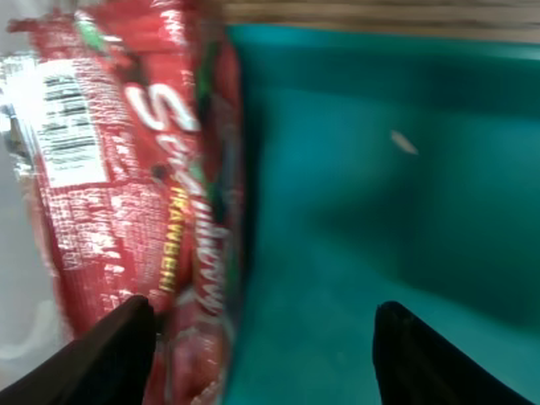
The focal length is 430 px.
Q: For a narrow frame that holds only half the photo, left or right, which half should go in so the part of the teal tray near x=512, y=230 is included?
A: right
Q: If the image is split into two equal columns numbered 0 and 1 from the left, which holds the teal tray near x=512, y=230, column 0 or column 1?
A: column 1
